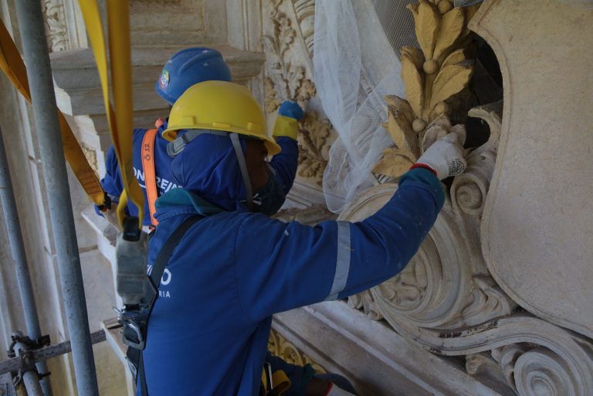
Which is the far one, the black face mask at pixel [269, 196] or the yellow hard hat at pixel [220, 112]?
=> black face mask
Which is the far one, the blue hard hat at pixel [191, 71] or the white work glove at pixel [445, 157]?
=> blue hard hat
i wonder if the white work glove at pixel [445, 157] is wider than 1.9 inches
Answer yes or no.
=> Yes
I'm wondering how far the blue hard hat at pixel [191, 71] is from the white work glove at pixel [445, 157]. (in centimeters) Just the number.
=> 86.9
